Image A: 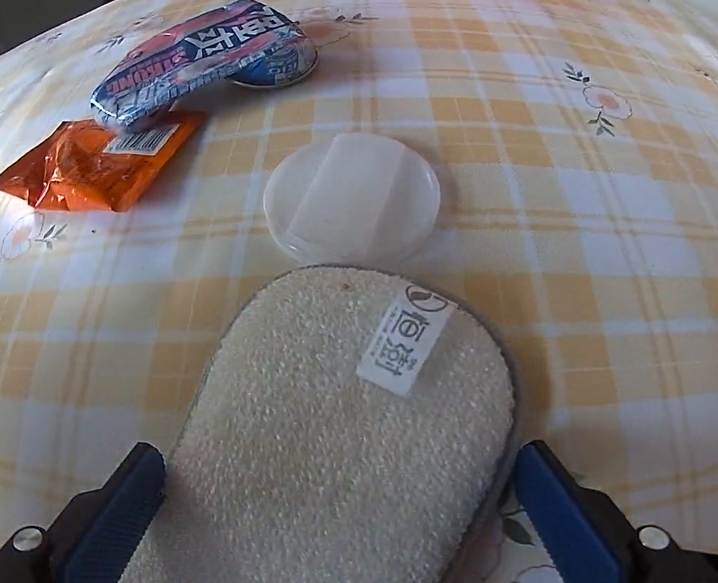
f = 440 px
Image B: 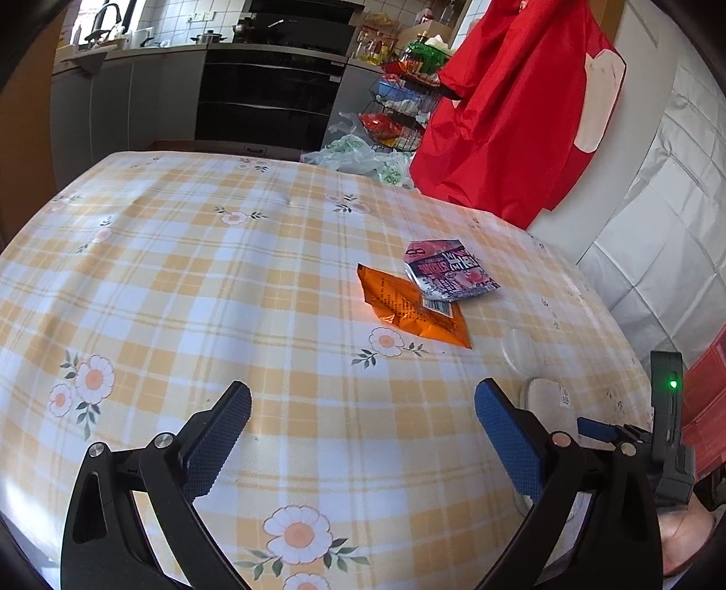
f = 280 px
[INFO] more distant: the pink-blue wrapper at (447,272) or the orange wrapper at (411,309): The pink-blue wrapper.
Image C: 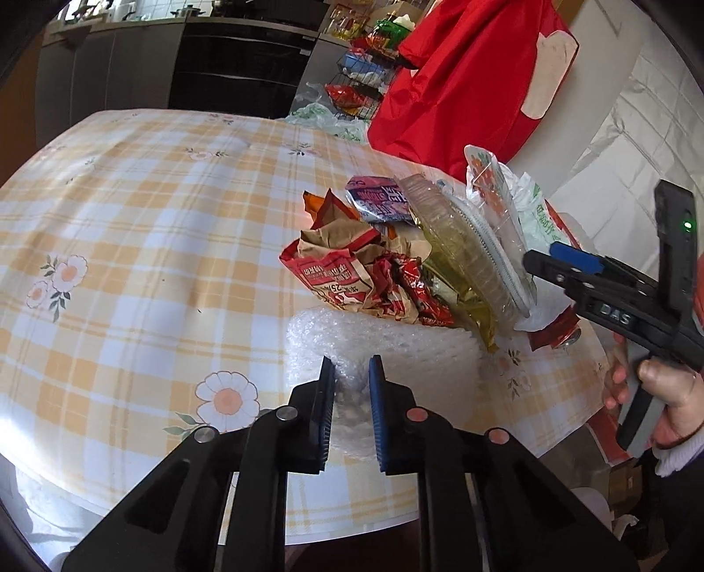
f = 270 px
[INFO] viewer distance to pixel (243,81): 126.2 centimeters.
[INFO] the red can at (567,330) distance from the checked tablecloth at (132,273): 44.5 centimeters.
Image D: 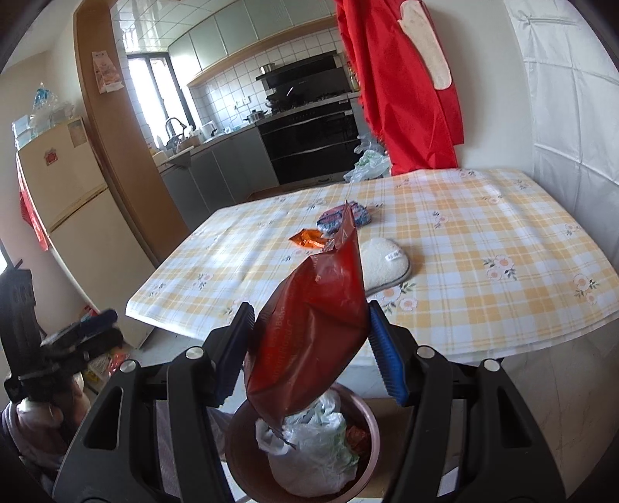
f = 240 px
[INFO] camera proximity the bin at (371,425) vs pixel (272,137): The bin at (371,425).
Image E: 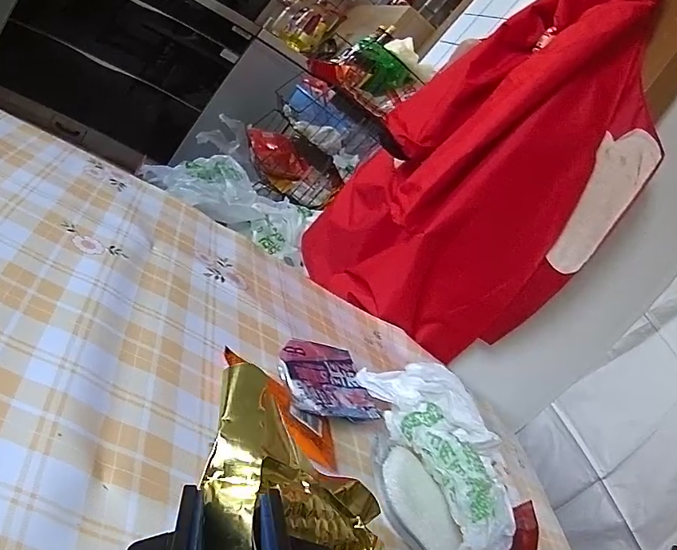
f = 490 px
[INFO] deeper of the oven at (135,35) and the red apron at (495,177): The oven.
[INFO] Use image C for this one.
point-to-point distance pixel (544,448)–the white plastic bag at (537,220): 26.6 centimeters.
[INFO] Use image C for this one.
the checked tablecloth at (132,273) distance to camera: 15.5 centimeters.
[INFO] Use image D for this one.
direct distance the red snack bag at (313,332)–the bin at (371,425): 30.1 centimeters.
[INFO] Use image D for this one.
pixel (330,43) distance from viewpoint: 178.6 centimeters.
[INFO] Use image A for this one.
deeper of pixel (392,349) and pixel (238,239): Pixel (238,239).
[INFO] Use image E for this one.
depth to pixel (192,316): 41.5 centimeters.
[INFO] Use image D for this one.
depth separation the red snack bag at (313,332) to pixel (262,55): 188.6 centimeters.
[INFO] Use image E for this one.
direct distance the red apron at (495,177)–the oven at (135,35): 155.4 centimeters.
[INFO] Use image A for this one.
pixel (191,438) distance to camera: 10.7 centimeters.
